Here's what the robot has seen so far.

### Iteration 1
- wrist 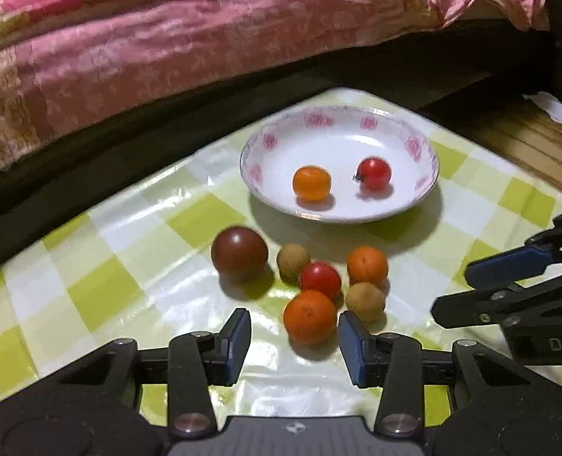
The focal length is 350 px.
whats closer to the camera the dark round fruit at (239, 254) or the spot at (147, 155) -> The dark round fruit at (239, 254)

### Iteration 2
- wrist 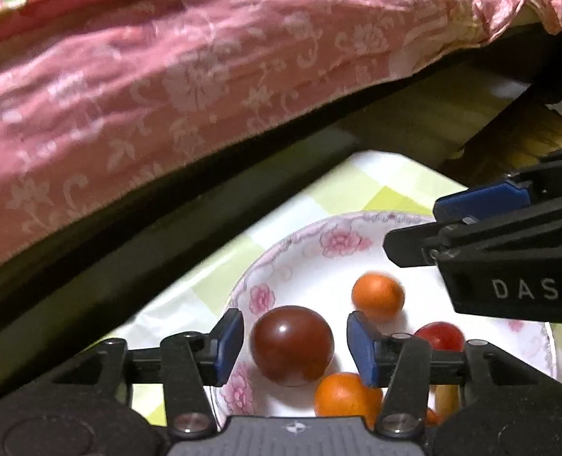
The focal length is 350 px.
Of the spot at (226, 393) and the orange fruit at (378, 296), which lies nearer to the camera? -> The spot at (226, 393)
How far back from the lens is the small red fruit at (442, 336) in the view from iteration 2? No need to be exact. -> 16 cm

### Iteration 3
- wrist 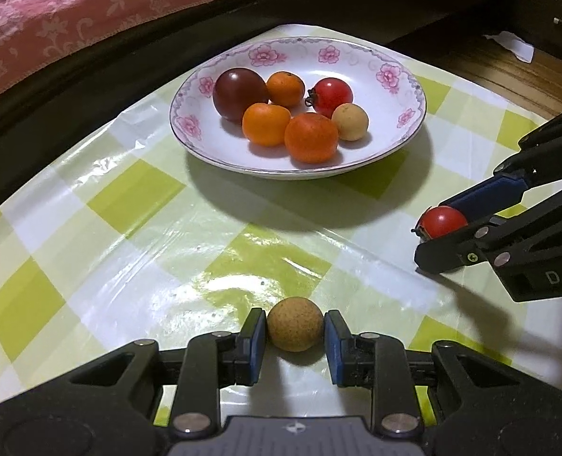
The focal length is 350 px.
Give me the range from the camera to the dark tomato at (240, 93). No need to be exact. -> 24 cm
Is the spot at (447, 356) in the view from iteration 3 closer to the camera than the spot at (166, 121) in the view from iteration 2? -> Yep
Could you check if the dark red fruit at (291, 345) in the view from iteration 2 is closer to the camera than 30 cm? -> Yep
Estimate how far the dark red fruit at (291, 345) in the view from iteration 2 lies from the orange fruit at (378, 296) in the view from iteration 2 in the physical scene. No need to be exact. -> 6 cm
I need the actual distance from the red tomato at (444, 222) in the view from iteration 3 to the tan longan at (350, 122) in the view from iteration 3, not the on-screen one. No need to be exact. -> 10 cm
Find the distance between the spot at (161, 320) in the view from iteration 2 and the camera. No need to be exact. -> 21 cm
